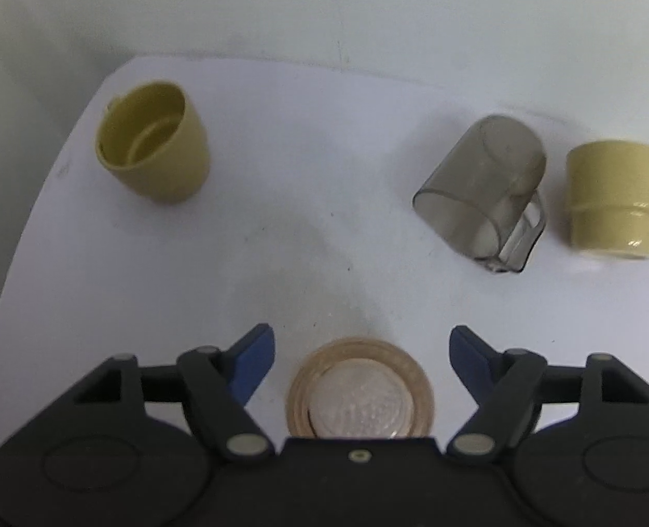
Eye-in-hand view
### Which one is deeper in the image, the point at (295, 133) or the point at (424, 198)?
I'd go with the point at (295, 133).

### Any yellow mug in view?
yes

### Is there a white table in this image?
yes

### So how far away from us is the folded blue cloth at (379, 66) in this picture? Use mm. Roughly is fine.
I can't tell, because I don't see any folded blue cloth.

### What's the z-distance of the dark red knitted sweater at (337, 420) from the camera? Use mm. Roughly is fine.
I don't see the dark red knitted sweater anywhere in the frame.

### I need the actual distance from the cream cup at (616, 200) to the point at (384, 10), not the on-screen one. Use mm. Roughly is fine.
Roughly 223 mm in a straight line.

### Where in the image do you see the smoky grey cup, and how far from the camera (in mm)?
(486, 200), 215 mm

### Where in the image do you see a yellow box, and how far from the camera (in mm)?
I can't see the yellow box here.

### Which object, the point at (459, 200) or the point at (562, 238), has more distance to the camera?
Farther: the point at (562, 238)

